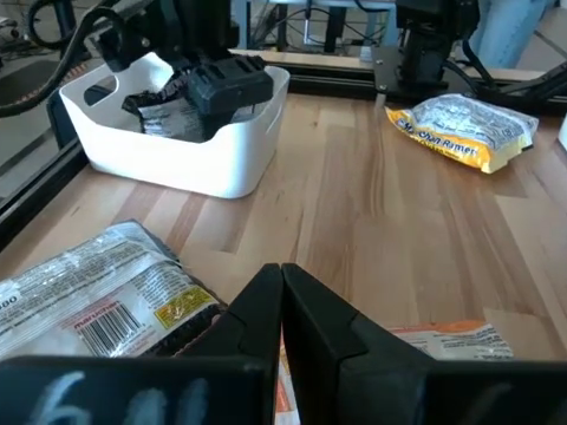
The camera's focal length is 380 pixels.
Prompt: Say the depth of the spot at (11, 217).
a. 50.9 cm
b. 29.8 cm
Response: b.

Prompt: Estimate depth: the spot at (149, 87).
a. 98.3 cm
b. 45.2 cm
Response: b.

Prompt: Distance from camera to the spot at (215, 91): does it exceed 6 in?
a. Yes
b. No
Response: a.

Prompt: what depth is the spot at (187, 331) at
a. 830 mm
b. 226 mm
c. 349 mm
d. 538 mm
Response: b.

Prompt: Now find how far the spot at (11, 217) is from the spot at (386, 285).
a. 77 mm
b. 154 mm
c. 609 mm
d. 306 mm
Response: d.

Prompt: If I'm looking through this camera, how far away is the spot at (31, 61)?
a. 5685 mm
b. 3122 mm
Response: b.

